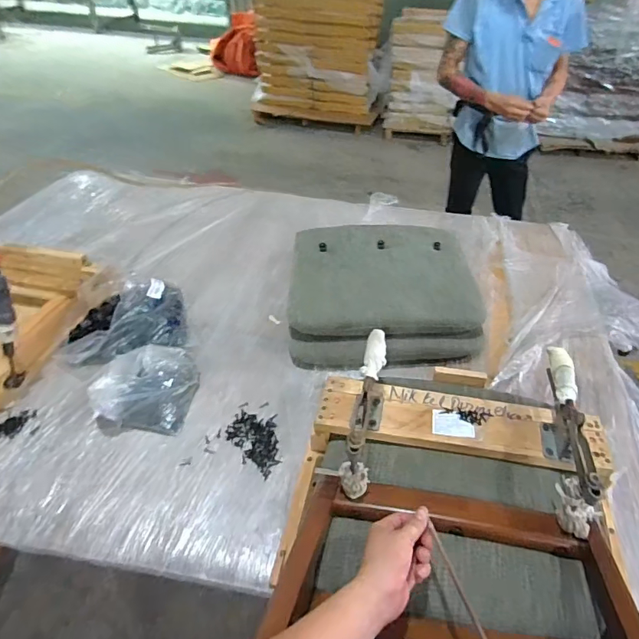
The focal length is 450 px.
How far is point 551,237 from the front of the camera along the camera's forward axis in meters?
1.353

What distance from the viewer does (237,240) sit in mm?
1392

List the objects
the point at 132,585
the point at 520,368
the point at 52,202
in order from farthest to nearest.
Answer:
1. the point at 52,202
2. the point at 132,585
3. the point at 520,368

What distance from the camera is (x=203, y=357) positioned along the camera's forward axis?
3.571 ft

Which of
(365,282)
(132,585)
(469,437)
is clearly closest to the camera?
(469,437)

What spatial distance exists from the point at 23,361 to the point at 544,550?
3.370 feet

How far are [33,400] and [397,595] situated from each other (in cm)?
81.9

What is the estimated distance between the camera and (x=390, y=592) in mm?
514

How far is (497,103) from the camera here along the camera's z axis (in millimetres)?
1380

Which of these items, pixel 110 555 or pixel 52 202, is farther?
pixel 52 202

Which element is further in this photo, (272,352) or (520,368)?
(272,352)

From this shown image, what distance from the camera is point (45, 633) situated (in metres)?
1.440

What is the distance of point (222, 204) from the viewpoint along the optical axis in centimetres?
155.5

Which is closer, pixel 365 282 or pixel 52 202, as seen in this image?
pixel 365 282

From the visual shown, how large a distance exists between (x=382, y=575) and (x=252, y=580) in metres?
0.297

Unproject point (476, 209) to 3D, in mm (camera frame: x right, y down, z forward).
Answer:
(697, -491, 1859)

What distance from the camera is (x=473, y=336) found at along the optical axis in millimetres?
963

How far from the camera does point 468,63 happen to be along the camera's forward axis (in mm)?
1444

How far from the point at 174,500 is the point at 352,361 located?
0.425 metres

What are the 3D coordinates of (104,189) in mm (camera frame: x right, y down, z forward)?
(-730, -463, 1641)

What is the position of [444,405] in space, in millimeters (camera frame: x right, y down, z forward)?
(228, 150, 787)

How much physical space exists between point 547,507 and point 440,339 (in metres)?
0.387

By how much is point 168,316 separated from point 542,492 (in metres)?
0.842
